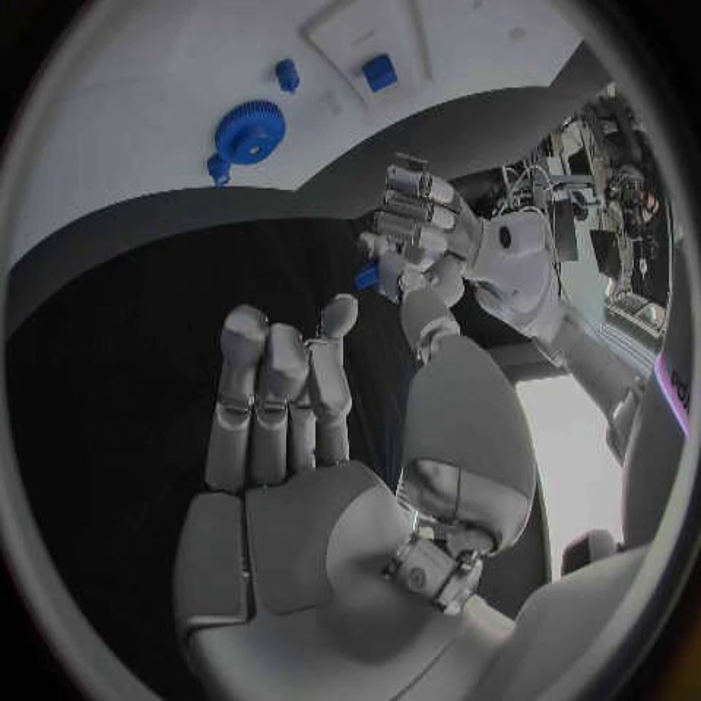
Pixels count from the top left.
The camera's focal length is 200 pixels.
- Which of point [460, 170] and point [241, 285] is at the front, depth-wise?
- Point [460, 170]
- Verify: point [434, 149] has smaller depth from the camera than point [178, 292]. Answer yes or no.
- Yes
- I'm wondering how far point [241, 285] is from point [434, 149]. Report lengths in cm. Roughly is fine. Don't use digits.
- Sixty-seven centimetres
